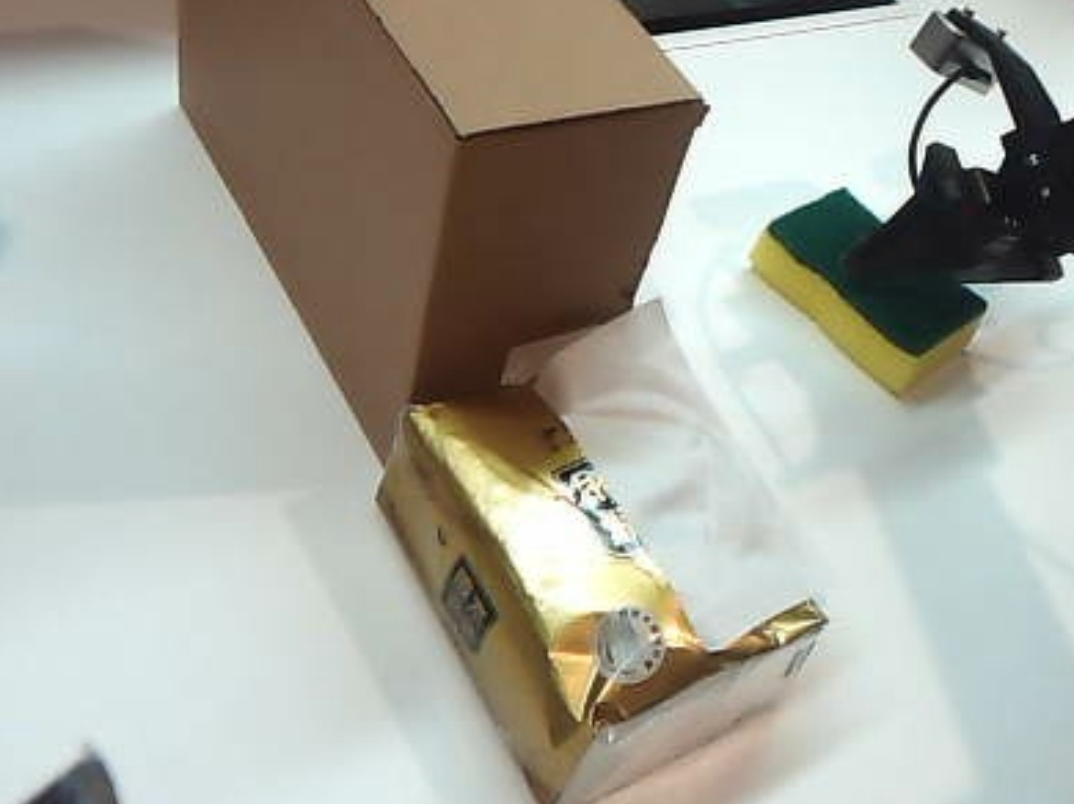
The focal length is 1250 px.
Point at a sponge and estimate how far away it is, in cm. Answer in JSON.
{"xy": [901, 331], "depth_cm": 59.5}
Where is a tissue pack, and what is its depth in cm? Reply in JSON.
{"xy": [596, 673], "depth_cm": 38.3}
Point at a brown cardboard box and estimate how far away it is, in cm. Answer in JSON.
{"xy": [441, 130], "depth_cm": 36.6}
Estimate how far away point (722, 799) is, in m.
0.430
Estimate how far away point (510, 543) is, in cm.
40.3
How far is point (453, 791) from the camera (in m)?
0.402
